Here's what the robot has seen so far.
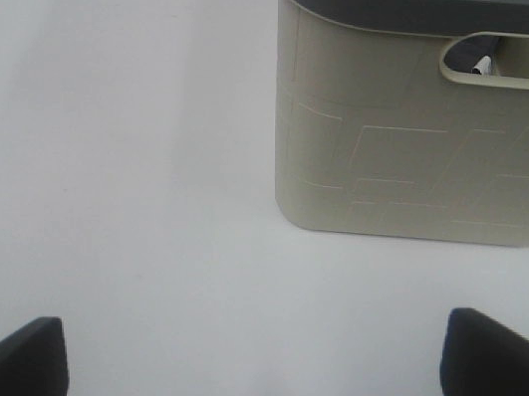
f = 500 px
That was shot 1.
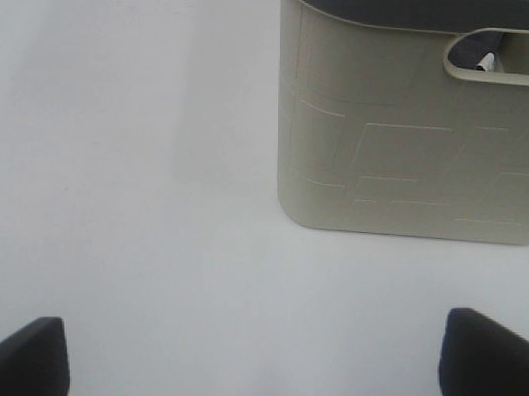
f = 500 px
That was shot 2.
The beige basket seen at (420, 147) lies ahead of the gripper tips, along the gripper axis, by 17.3 cm.
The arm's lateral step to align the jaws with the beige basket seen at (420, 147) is 9.8 cm to the right.
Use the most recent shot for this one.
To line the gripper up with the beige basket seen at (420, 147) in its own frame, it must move 1.0 cm up.
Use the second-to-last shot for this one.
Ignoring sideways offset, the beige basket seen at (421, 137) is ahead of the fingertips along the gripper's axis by 16.7 cm.
